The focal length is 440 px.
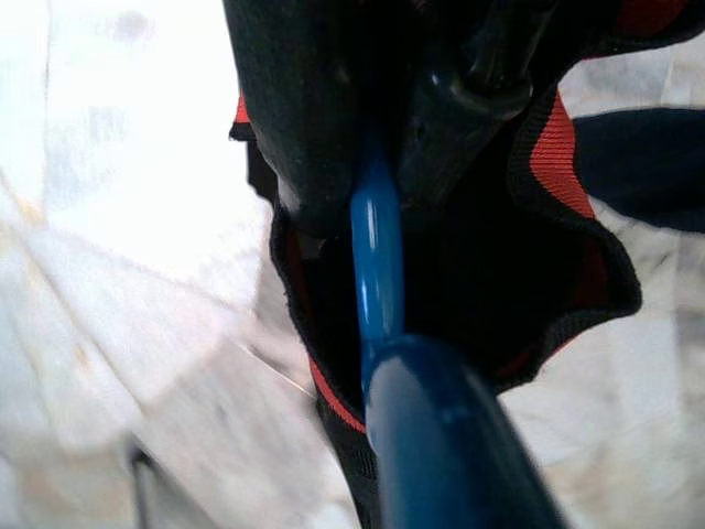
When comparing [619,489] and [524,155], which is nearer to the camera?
[524,155]

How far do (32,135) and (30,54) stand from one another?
0.338 feet

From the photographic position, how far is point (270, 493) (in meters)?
0.727

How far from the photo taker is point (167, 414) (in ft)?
2.279

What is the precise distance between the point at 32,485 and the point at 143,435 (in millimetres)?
240

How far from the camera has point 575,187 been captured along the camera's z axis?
9.1 centimetres

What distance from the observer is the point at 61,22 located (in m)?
0.575

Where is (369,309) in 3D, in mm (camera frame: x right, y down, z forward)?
(2, 7, 77)

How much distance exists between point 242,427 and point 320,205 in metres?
0.700

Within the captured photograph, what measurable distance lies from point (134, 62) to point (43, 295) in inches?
14.34

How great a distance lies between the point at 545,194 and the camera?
0.284ft

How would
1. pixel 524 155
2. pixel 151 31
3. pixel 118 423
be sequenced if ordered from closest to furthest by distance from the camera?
pixel 524 155, pixel 151 31, pixel 118 423

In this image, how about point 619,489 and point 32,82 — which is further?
point 619,489

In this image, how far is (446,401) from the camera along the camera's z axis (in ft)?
0.198

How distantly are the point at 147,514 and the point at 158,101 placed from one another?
605 millimetres

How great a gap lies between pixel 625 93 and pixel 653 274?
0.291 metres

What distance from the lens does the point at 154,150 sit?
0.610 m

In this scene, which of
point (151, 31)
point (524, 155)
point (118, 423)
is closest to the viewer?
point (524, 155)

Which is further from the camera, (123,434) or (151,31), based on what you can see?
(123,434)

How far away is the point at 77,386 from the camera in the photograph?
0.685 meters

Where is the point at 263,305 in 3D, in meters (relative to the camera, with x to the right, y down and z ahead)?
(-0.137, 0.053, 0.659)

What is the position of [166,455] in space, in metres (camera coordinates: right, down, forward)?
(-0.308, 0.303, 0.712)

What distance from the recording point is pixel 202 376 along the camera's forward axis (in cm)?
68.1
